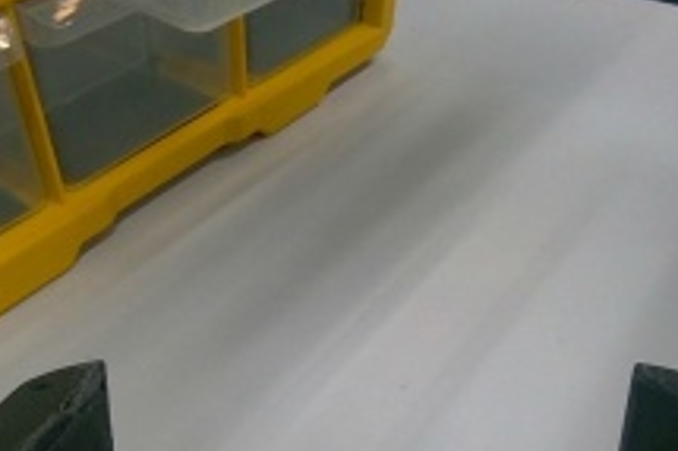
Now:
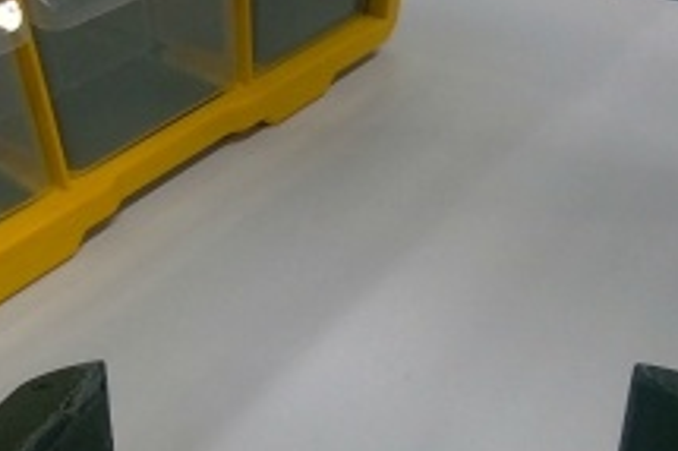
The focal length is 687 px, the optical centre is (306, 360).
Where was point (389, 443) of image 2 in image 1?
out of view
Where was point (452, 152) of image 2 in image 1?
[447, 160]
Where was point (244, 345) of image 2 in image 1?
[240, 356]
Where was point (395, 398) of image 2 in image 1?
[392, 408]
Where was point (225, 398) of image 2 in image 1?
[221, 410]
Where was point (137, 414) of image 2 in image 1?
[133, 427]
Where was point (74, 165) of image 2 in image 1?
[69, 179]
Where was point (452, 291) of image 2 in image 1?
[448, 299]
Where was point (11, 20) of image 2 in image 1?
[3, 38]
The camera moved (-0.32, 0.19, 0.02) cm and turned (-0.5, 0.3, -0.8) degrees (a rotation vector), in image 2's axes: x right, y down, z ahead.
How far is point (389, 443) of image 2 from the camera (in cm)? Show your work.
Match in image 1: out of view, so can't triangulate
Depth by eye: about 24.9 cm
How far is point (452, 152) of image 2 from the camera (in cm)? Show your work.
Match in image 1: (447, 160)
Lens distortion: small
Without the rotation = (447, 160) rotated by (0.5, -0.3, 0.8) degrees = (446, 156)
Shift in x = 446 - 452 = -6 px, too small to triangulate
Depth by eye: about 37.3 cm
